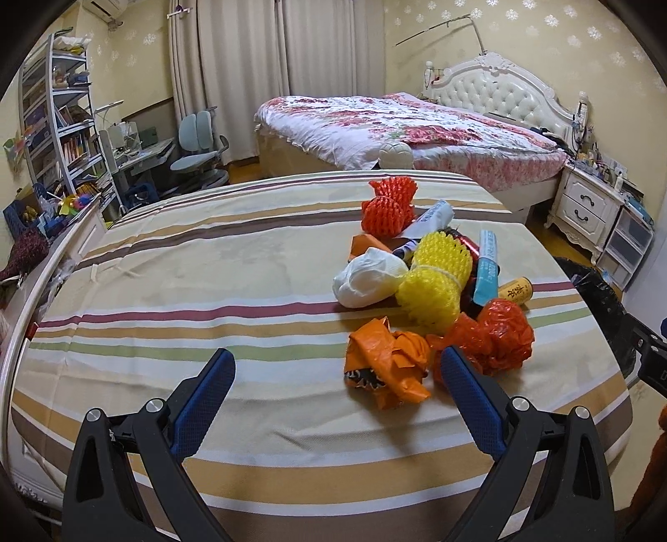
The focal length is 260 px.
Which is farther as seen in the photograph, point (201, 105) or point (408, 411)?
point (201, 105)

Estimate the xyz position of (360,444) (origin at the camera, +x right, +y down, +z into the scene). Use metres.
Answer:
(0.013, 0.094, 0.125)

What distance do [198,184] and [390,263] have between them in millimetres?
2455

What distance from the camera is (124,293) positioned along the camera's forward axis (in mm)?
223

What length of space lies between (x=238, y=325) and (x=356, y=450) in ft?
0.42

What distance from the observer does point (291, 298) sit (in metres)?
0.21

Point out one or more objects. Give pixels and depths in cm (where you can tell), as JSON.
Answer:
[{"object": "orange wad", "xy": [385, 367], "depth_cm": 12.5}, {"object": "yellow net", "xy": [438, 284]}, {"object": "striped counter", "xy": [187, 271], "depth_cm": 24.7}]

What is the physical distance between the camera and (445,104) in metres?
2.09

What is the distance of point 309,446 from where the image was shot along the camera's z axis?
12.5 centimetres

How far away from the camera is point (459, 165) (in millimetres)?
722

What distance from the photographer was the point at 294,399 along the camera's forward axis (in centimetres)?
14.7

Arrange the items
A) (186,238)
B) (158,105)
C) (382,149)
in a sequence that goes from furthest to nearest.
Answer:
(158,105)
(382,149)
(186,238)

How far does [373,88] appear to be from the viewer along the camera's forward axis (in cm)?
251.1

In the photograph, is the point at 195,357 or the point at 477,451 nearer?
the point at 477,451

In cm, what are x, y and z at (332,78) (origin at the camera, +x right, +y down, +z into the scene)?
(-5.6, -229.6, 224.5)

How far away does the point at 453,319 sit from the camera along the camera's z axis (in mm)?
149

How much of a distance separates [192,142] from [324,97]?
1531mm

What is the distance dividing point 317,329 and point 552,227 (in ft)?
7.04
